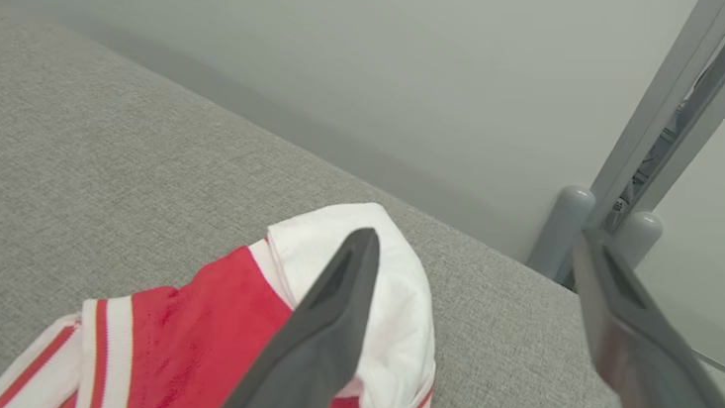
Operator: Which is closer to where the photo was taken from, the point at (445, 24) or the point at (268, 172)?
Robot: The point at (268, 172).
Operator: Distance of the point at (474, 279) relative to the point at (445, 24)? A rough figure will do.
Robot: 27 cm.
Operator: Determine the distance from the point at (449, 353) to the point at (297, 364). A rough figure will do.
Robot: 14 cm.
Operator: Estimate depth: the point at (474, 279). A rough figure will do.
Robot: 24 cm.
